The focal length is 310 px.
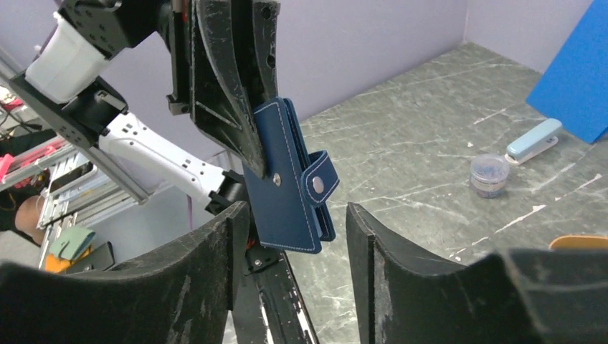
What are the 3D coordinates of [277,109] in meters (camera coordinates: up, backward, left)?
(0.039, -0.199, 0.020)

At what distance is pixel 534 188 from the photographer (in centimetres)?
53.8

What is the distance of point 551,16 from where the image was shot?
2.142ft

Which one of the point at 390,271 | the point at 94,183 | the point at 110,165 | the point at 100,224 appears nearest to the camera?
the point at 390,271

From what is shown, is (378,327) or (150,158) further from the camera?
(150,158)

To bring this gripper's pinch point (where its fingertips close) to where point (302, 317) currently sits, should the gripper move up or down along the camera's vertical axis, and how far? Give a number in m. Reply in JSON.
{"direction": "down", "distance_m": 0.220}

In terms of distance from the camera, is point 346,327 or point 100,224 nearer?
point 346,327

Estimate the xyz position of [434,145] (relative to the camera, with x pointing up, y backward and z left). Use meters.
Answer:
(0.055, -0.668, -0.268)

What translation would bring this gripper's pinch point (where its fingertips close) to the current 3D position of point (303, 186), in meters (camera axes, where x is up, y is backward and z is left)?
(0.008, -0.050, -0.002)

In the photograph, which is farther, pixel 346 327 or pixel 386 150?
pixel 386 150

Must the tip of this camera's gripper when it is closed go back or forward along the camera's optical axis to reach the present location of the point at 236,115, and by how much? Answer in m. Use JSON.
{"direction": "forward", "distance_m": 0.076}

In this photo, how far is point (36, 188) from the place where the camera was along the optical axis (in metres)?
1.19

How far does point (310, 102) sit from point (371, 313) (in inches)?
31.31

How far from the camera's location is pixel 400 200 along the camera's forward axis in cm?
60.0

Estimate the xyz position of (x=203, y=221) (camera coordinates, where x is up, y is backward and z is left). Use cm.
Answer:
(-11.5, -70.6, 24.0)

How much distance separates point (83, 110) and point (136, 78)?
222mm

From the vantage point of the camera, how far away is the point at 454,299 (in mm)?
45

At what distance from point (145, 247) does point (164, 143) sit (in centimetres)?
31.9

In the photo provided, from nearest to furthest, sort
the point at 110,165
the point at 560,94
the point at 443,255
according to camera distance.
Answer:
1. the point at 443,255
2. the point at 560,94
3. the point at 110,165

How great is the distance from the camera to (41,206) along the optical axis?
3.559ft

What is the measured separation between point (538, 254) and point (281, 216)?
0.20 m

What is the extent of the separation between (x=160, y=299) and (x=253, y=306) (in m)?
0.52

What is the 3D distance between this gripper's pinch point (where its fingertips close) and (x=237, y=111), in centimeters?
9.9

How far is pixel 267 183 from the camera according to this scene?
0.746 feet

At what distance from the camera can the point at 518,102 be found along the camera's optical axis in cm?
68.1

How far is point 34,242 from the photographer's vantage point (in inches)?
53.20

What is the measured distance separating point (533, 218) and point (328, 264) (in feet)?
1.14
